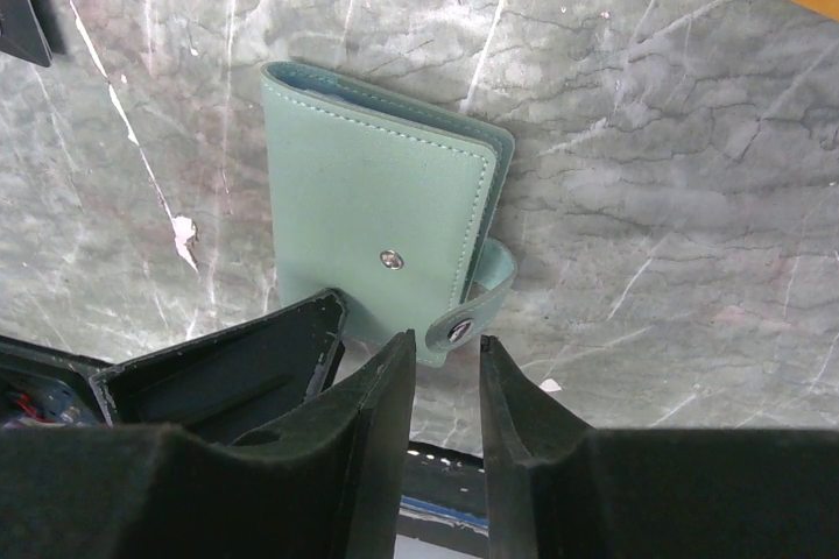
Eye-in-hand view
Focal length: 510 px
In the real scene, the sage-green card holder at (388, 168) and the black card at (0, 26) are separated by 14.8 cm, point to point.
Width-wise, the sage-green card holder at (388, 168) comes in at 8.8 cm.
